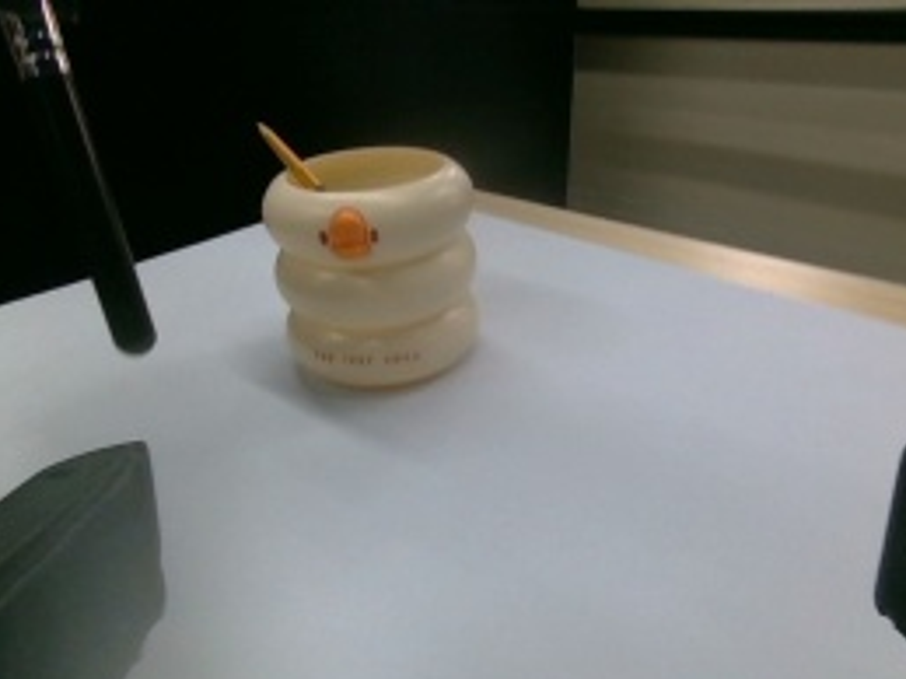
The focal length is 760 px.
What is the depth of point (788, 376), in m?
0.358
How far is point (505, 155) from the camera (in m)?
1.303
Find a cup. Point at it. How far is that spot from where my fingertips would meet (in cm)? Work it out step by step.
Where the fingertips would meet: pixel (510, 477), depth ≈ 11.2 cm
Cup: pixel (376, 257), depth ≈ 33.4 cm
Ahead = object depth − fingertip depth = 33.4 − 11.2 = 22.2 cm
Right of the fingertips ≈ -4.1 cm
Down from the fingertips ≈ -8.0 cm
Distance = √(ahead² + right² + down²) = √(22.2² + (-4.1)² + (-8.0)²) = 24.0 cm
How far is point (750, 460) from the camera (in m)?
0.307
